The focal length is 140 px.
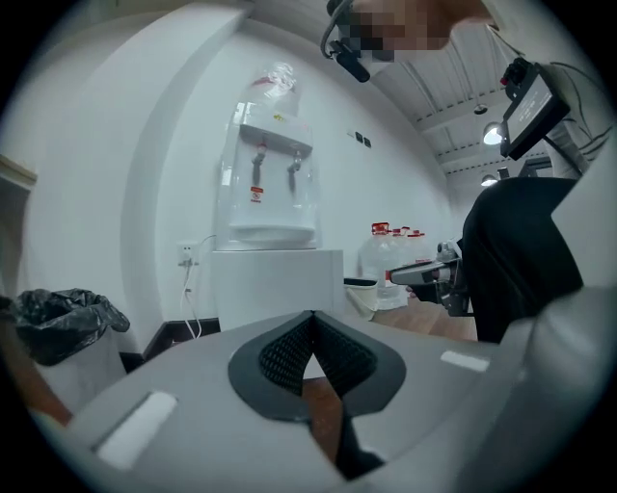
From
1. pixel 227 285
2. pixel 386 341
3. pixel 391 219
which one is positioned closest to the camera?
pixel 386 341

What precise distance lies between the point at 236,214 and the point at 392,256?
34.17 inches

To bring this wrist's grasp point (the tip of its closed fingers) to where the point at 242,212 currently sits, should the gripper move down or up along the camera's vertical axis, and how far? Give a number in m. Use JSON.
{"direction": "up", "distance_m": 0.139}

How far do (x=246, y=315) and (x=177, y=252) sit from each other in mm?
416

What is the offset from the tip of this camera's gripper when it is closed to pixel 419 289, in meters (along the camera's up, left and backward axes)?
(-0.031, -0.204, -0.125)

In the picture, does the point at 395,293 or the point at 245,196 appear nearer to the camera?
the point at 245,196

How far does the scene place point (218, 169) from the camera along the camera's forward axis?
1.770 feet

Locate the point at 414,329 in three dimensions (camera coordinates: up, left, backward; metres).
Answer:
(-0.370, -0.456, -0.502)

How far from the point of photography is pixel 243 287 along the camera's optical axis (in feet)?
1.06

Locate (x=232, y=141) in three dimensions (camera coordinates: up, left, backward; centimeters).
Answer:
(27.7, 20.3, -31.0)

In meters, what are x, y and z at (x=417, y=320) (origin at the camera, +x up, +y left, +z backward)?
(-0.371, -0.536, -0.574)

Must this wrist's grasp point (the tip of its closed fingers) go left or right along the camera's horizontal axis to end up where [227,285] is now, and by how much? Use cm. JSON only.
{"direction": "left", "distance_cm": 19.8}

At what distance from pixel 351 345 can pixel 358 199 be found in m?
1.07

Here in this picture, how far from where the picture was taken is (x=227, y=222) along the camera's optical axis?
30.9 centimetres

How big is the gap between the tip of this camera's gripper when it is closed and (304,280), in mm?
288

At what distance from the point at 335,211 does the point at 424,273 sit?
0.74 m

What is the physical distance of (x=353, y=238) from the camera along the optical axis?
0.97 meters

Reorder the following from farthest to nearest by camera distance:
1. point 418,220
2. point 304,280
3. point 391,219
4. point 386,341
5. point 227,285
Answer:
point 418,220 > point 391,219 > point 304,280 > point 227,285 > point 386,341

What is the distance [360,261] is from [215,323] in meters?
0.92

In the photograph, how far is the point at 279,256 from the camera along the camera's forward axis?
36.0 cm

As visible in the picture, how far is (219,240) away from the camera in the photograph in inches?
11.81

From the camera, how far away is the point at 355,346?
0.07 meters

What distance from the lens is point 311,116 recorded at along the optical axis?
838mm

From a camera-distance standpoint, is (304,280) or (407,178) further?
(407,178)

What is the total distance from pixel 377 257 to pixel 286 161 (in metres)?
0.75

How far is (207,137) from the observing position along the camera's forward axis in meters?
0.50

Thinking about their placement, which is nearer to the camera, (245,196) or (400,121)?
(245,196)
